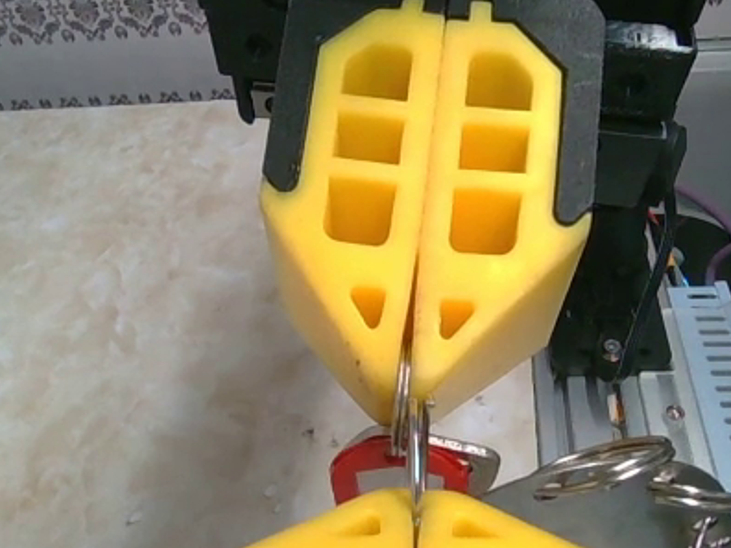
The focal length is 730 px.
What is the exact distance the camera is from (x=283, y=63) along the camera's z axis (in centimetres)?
11.7

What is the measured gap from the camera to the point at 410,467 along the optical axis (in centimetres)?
10.1

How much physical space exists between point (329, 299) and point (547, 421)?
32.6 centimetres

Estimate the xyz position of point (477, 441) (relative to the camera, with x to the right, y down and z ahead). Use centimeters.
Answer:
(6.2, 9.2, 39.9)

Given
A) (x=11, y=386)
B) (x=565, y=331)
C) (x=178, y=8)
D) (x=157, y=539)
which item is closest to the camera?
(x=157, y=539)

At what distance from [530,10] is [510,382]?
0.332 m

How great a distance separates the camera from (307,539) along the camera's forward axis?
7.8 centimetres

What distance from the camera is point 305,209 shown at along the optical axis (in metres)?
0.109

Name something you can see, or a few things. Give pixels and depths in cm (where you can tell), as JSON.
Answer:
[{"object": "thin keyring", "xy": [414, 425]}, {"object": "key", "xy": [368, 465], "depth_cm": 11.4}]

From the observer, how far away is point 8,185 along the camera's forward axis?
0.657 metres

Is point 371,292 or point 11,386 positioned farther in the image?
point 11,386

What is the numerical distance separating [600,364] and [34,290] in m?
0.403

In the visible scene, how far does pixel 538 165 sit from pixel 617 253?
1.178 feet

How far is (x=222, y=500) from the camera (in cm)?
39.6

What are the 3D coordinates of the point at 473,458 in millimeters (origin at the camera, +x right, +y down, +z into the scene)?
(17, 30, 116)

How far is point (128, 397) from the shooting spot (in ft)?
1.505

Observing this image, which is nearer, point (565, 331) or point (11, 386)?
point (565, 331)

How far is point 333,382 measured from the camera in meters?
0.444
